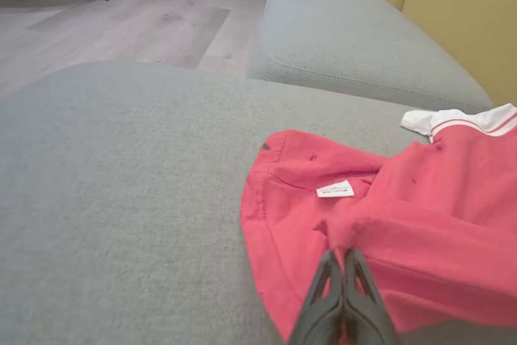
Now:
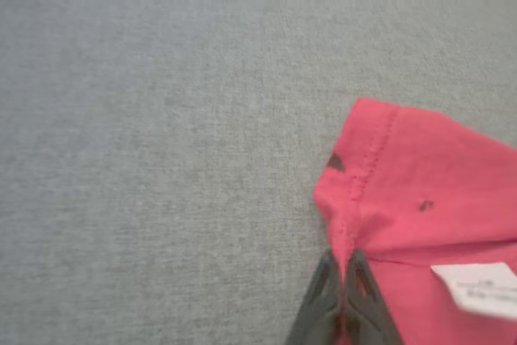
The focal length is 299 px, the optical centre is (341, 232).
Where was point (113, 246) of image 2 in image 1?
[206, 210]
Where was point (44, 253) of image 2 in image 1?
[175, 210]
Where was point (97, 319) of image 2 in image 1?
[196, 236]
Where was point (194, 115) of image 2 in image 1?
[247, 164]
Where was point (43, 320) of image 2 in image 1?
[172, 233]
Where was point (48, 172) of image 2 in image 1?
[177, 180]
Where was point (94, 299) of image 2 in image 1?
[196, 229]
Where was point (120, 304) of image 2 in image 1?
[207, 232]
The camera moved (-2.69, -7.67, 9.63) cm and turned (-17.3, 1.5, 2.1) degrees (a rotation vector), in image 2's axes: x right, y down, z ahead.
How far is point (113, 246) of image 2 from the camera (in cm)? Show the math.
Same point in image 1: (206, 210)
Lens distortion: too large to triangulate
Estimated depth ≈ 9.5 cm
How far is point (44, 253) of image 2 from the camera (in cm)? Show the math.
Same point in image 1: (175, 210)
Lens distortion: too large to triangulate
Estimated depth ≈ 9.0 cm
